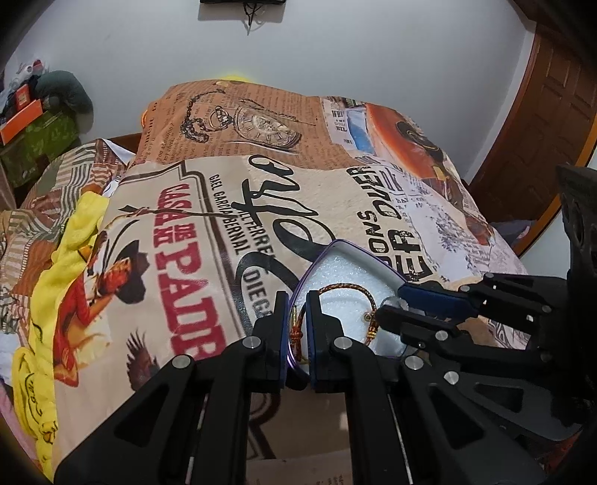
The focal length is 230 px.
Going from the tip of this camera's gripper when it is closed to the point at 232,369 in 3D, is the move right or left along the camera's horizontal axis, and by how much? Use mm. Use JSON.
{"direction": "left", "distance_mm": 21}

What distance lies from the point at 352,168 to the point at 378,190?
0.069m

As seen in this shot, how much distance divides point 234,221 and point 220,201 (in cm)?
4.4

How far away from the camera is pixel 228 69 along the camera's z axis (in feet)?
2.904

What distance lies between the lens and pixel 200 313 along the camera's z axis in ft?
0.469

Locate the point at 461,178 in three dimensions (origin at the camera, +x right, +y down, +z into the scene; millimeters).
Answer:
(1583, -608, 1765)

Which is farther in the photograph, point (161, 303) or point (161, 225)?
point (161, 225)

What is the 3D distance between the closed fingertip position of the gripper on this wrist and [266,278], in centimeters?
4.7

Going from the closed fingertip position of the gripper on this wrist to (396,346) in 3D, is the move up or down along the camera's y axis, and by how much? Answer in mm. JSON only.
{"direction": "down", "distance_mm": 38}

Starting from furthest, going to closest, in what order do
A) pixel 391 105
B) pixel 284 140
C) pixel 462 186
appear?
pixel 391 105 > pixel 462 186 > pixel 284 140

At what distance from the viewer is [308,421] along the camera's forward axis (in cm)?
11.5

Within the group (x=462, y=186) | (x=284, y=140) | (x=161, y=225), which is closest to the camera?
(x=161, y=225)

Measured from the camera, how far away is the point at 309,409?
0.122 m

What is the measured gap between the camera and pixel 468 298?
0.110m

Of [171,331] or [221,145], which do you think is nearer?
[171,331]

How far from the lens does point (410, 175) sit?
1.209ft

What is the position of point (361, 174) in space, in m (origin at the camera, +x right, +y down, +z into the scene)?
(0.088, -0.092, 0.305)

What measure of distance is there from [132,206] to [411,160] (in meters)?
0.563

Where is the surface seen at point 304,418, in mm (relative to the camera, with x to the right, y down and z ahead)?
(4, 116, 117)

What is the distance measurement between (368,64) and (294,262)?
1.323m

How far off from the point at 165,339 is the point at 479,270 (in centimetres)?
31.7

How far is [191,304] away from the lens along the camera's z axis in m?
0.144

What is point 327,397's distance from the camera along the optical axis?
0.129 m

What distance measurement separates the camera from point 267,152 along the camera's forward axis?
1.062 ft

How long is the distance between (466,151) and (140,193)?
2.238 m

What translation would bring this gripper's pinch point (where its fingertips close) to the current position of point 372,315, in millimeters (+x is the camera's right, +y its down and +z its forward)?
(50, 16, 14)

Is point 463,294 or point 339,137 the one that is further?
point 339,137
